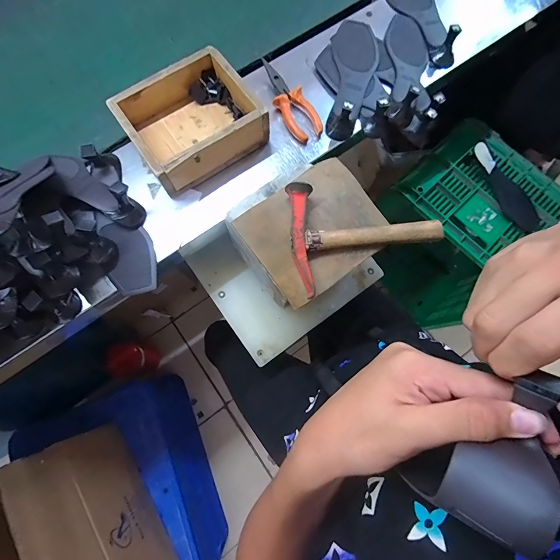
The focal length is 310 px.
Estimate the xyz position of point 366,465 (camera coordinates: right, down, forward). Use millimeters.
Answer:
(51, 108, 179)

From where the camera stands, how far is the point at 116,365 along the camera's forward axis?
975 millimetres

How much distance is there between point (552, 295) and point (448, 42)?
56.2 centimetres

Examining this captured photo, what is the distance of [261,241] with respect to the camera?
410mm

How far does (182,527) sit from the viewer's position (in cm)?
78.4

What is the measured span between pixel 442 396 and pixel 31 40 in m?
0.88

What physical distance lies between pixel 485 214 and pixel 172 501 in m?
1.06

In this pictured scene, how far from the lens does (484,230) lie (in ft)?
2.30

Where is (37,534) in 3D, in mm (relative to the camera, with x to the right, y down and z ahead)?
(-385, 404, 487)

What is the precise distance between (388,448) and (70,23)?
0.91 meters

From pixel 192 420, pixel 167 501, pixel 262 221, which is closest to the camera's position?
pixel 262 221

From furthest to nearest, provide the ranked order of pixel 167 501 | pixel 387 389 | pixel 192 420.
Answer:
pixel 192 420, pixel 167 501, pixel 387 389

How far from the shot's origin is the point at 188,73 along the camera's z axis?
0.47 meters

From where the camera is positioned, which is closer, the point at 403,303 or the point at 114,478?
the point at 114,478

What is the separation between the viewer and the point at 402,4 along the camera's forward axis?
55.9 centimetres

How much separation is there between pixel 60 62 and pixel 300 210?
0.63 m

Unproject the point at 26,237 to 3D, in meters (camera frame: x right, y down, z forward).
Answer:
(-0.288, -0.049, 0.349)

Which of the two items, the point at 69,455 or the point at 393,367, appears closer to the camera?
the point at 393,367

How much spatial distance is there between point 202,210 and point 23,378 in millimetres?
728

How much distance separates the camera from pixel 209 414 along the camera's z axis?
112.0cm

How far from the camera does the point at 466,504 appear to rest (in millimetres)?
151

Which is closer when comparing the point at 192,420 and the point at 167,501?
the point at 167,501

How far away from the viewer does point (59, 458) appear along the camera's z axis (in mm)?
592
